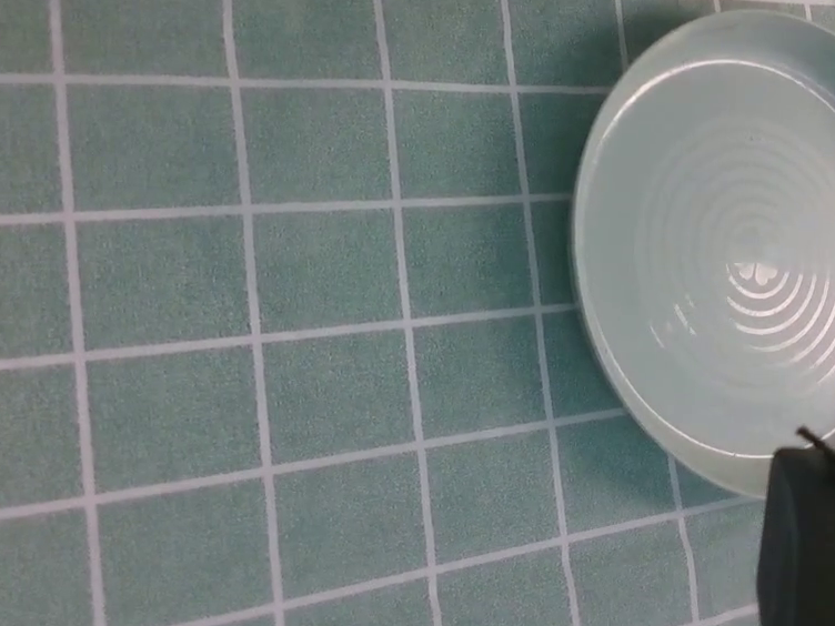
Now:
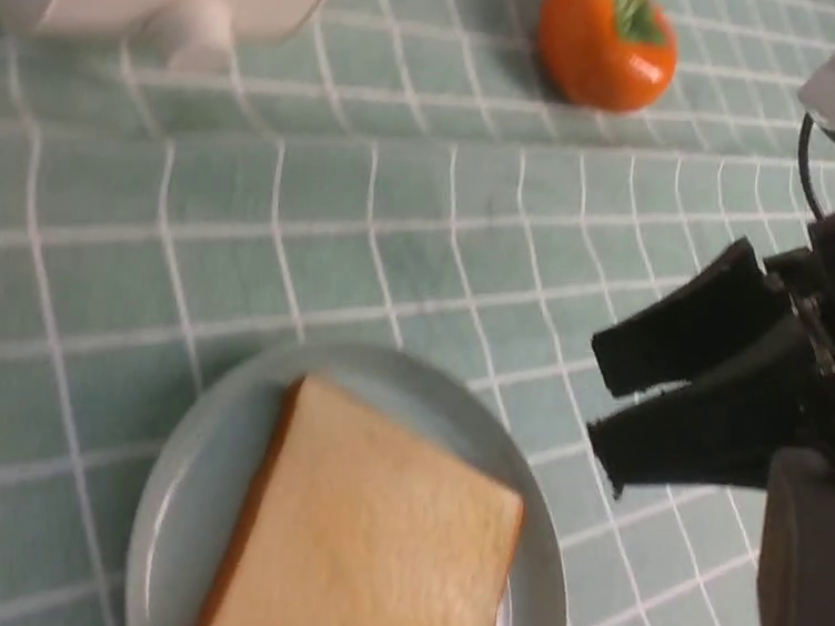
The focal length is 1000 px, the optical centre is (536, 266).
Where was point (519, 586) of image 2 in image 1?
out of view
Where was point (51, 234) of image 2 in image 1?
out of view
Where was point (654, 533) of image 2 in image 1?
out of view
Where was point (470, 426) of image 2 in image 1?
out of view
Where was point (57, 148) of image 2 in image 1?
out of view
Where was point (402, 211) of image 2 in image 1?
out of view
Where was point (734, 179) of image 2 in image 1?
out of view
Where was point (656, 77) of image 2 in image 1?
out of view
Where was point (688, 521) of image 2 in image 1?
out of view
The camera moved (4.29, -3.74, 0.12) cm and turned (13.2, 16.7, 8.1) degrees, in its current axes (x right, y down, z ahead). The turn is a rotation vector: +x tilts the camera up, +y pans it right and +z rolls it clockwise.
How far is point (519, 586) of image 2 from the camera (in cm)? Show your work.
Match in image 1: out of view, so can't triangulate
Depth ~ 42.9 cm
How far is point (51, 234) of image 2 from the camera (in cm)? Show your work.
Match in image 1: out of view, so can't triangulate
Depth ~ 37.4 cm
